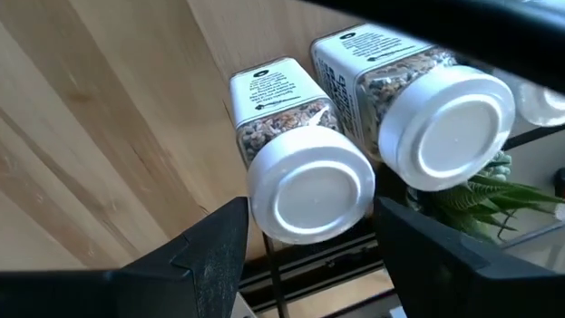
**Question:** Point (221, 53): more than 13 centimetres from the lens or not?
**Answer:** yes

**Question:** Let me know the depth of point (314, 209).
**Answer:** around 10.9 centimetres

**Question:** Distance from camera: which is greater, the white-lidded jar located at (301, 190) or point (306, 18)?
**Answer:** point (306, 18)

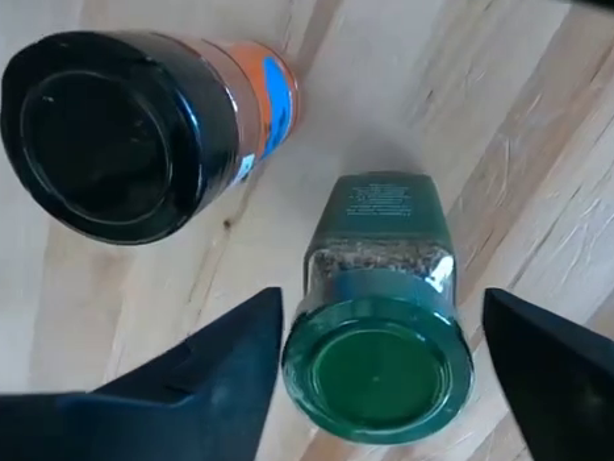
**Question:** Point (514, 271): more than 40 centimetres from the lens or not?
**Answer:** no

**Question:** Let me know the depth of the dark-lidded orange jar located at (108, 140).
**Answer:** around 9.0 centimetres

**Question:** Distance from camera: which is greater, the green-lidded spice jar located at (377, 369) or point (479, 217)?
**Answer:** point (479, 217)

